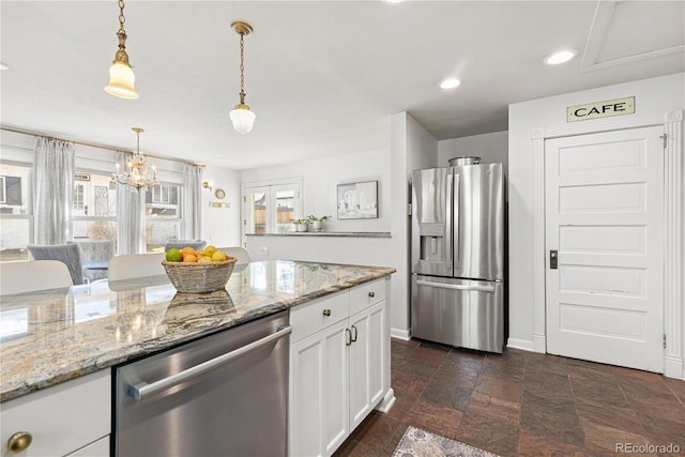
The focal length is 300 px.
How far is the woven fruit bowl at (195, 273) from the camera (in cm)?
125.9
